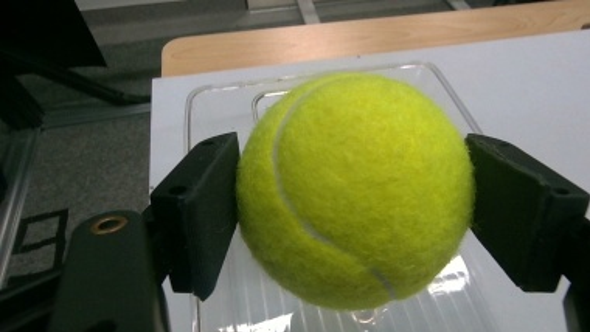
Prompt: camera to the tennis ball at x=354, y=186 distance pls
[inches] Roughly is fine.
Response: 3 in.

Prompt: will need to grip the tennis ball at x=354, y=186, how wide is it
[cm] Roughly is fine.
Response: 7 cm.

